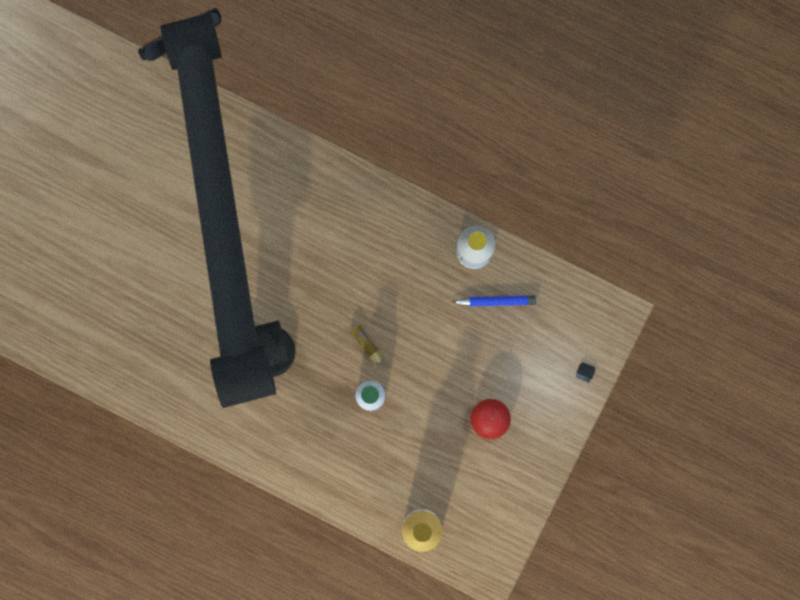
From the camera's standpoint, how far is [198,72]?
8.390ft

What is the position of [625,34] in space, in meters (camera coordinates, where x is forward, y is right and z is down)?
(4.017, 0.493, -0.580)

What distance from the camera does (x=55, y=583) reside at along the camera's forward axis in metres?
3.922

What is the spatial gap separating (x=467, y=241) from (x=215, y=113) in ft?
1.980

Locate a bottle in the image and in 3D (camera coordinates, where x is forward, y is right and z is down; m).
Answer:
(475,247), at (2.971, 0.122, -0.085)

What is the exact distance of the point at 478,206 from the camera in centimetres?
398.6

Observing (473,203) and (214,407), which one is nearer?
(214,407)

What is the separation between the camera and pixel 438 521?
116.16 inches

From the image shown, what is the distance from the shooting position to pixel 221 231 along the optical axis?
2462 millimetres

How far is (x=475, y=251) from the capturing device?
9.817ft

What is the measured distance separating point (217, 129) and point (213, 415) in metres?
0.719

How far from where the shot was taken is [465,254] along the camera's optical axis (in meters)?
3.010

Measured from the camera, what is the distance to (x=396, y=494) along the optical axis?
3090 mm

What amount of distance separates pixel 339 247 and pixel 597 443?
41.23 inches

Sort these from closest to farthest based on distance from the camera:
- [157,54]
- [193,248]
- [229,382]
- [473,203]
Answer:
[229,382]
[157,54]
[193,248]
[473,203]

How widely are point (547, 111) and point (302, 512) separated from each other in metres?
1.017

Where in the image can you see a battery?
[367, 345]

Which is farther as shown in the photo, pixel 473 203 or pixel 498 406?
pixel 473 203

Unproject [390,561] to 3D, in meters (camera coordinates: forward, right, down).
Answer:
(3.921, -0.020, 0.558)
